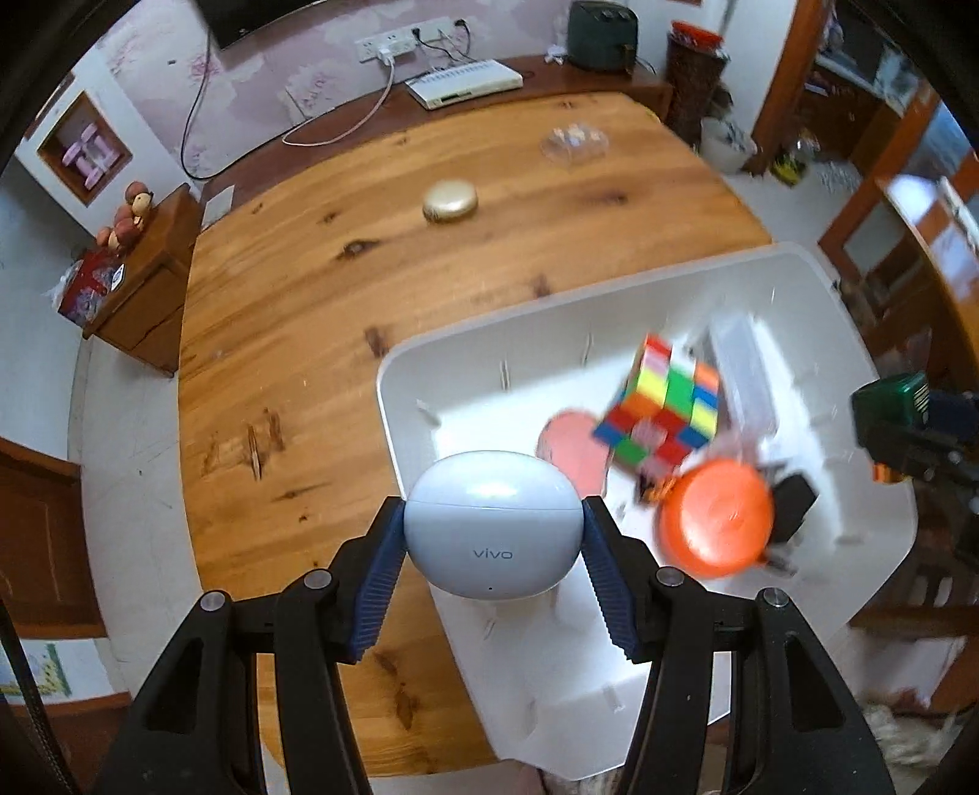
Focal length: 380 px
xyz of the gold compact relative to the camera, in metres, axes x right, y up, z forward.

(-0.036, 0.186, 0.298)

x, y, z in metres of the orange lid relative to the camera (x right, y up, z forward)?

(0.130, -0.065, 0.183)

